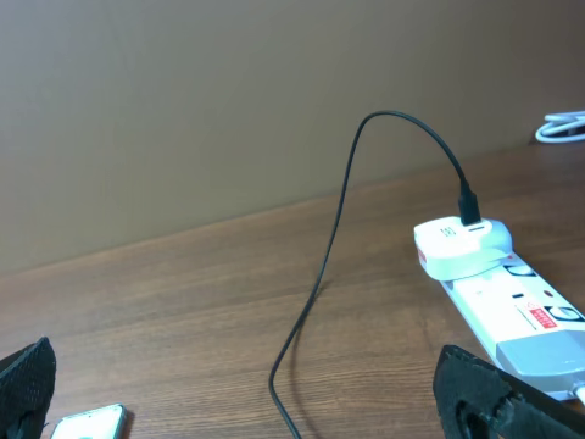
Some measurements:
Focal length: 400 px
Query: so is the socket at pixel (523, 309) left of the tool tip or what
True or false?
Result: false
Query: Estimate how much forward motion is left before the fingertips draw even with the socket at pixel (523, 309).
Result: 15.6 cm
